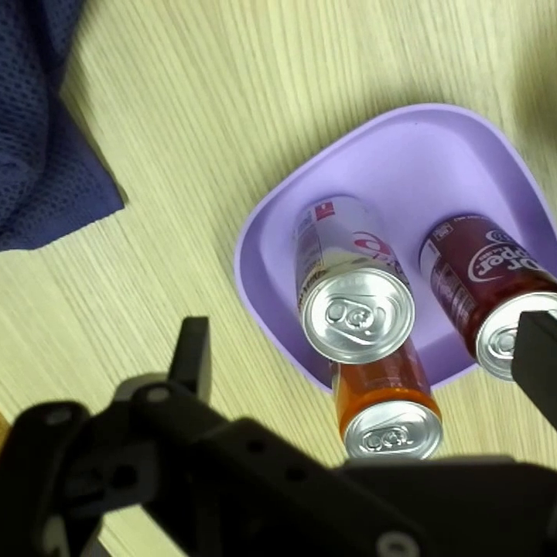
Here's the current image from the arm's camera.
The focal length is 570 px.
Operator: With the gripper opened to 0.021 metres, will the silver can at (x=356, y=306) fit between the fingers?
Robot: No
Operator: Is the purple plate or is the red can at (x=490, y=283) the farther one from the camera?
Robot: The purple plate
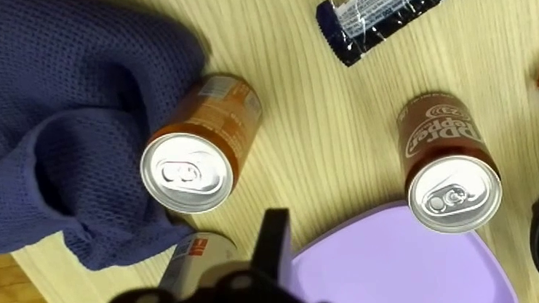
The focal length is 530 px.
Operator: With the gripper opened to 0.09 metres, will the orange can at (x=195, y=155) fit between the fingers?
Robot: Yes
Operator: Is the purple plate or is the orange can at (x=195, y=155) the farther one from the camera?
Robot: The purple plate
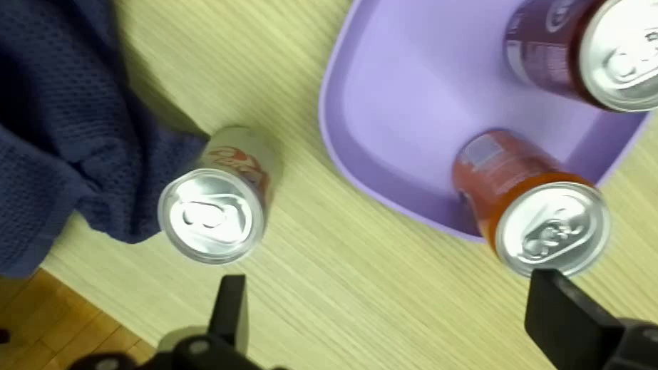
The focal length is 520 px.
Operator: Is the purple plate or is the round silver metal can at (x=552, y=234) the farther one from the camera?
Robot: The purple plate
